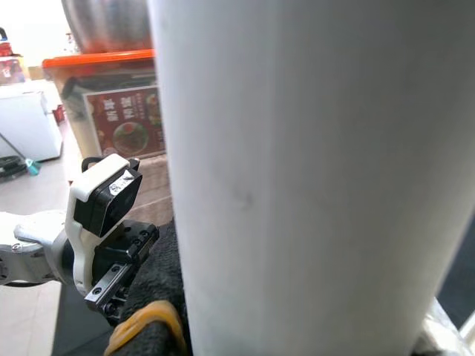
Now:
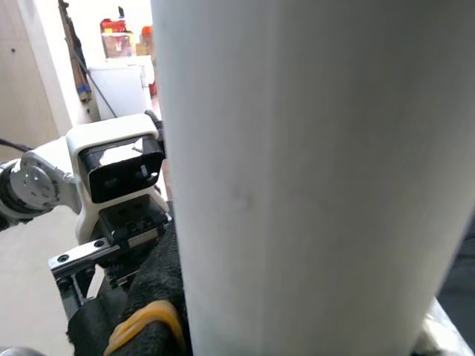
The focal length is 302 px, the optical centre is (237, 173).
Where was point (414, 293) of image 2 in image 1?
on the gripper
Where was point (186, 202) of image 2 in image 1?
on the gripper
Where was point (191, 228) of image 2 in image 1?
on the gripper
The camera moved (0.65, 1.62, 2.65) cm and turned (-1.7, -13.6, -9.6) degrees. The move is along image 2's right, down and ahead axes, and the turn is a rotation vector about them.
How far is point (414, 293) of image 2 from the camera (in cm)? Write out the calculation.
Match in image 1: it moves with the camera, so can't triangulate
Depth ≈ 6.0 cm
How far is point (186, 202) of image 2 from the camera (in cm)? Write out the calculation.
Match in image 1: it moves with the camera, so can't triangulate
Depth ≈ 6.1 cm
